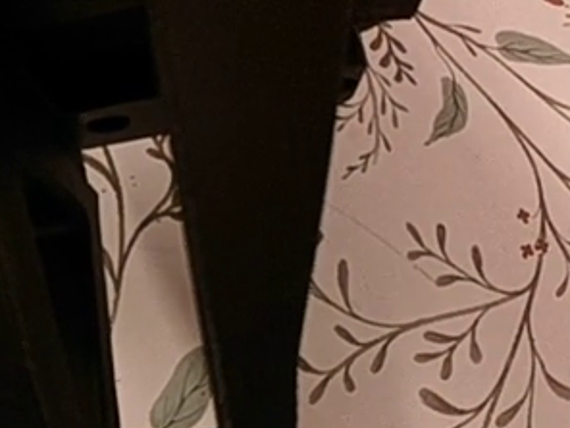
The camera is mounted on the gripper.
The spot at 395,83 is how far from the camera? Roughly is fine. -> Roughly 8 inches.
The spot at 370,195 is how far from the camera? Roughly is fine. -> Roughly 7 inches.
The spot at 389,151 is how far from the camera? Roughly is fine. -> Roughly 7 inches.
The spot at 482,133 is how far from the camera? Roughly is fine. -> Roughly 7 inches.
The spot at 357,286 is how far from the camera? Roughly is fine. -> Roughly 6 inches.
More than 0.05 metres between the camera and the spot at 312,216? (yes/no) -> yes
